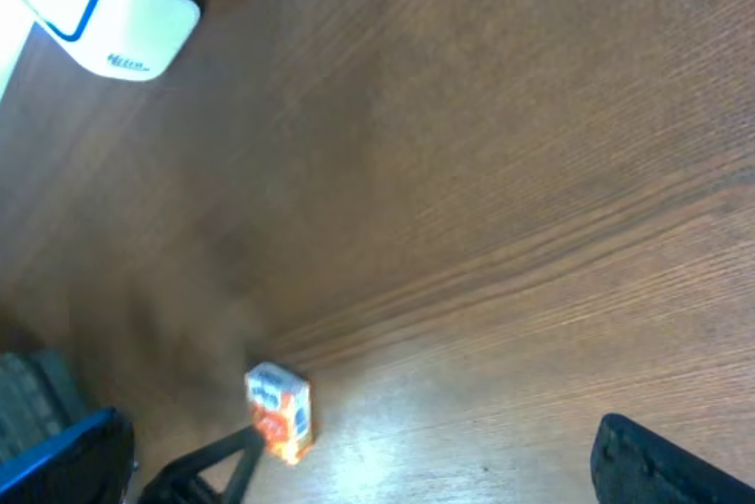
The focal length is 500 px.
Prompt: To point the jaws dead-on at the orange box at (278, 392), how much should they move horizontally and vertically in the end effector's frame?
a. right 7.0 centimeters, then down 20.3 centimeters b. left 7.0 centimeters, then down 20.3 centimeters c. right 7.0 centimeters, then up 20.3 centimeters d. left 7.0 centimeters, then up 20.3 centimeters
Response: b.

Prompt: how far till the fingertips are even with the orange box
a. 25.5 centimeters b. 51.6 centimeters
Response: a.

